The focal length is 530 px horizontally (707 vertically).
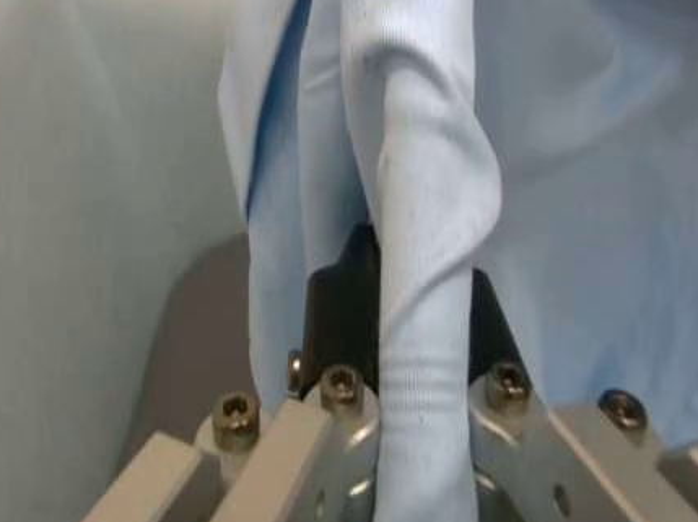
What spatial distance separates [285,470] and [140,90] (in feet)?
2.070

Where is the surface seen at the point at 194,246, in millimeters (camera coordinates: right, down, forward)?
(-218, -15, 742)

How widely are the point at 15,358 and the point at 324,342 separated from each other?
1.703 ft

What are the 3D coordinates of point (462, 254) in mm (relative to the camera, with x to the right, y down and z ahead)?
(23, -1, 106)

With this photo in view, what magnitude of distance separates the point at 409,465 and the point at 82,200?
609 mm

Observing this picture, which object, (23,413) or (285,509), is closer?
(285,509)

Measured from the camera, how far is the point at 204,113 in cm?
64.3

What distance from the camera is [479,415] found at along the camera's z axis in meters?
0.102

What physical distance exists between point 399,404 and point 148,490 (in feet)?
0.152

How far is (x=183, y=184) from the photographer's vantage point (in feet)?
2.269

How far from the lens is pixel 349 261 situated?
12.7 cm

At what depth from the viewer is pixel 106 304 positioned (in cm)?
64.4

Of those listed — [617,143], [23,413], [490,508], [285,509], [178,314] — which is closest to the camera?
[285,509]

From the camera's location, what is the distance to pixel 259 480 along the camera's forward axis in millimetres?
76

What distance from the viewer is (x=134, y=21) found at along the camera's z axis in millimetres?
604

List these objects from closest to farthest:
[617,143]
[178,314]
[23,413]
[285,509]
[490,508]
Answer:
[285,509]
[490,508]
[617,143]
[23,413]
[178,314]

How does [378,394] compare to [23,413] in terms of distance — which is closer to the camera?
[378,394]

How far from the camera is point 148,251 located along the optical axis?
0.709 metres

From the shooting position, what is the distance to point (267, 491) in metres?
0.074

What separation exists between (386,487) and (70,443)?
0.586 meters

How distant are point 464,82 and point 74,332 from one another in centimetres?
59.2

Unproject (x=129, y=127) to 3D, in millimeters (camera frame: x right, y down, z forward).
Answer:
(-273, -124, 649)
